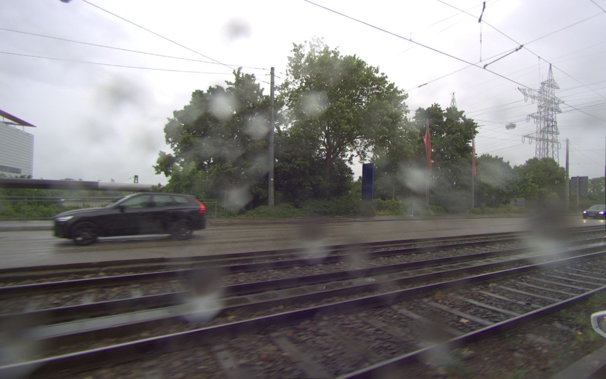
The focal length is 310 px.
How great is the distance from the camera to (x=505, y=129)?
24.7 meters

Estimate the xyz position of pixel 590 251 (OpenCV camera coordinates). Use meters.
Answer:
(9.69, 1.94, 10.57)

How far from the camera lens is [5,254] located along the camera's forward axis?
755cm

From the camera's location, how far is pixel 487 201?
4760 centimetres

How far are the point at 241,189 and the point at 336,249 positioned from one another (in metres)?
17.8

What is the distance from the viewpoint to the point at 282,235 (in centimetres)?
1264

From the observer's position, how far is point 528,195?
44.8 metres

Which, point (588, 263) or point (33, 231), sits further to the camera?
point (33, 231)

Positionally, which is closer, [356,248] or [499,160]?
[356,248]

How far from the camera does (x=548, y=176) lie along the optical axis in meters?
60.5

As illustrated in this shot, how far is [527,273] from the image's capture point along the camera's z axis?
716 centimetres

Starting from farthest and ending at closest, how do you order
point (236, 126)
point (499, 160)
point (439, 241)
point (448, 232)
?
point (499, 160)
point (236, 126)
point (448, 232)
point (439, 241)

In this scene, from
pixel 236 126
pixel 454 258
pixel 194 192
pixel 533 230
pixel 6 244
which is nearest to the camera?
pixel 454 258

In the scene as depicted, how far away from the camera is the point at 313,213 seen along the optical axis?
2478 cm

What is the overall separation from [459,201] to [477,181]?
374 centimetres

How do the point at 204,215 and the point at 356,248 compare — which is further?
the point at 204,215

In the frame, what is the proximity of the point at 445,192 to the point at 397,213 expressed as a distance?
19.9 m

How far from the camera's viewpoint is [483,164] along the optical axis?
4774cm

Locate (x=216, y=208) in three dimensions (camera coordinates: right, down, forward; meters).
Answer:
(-3.39, 0.60, 11.84)

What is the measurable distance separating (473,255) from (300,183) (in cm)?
1693

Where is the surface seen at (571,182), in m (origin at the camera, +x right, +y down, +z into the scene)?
(46.48, -1.59, 54.22)

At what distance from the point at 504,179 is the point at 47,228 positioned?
173ft

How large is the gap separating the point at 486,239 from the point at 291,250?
8.83m
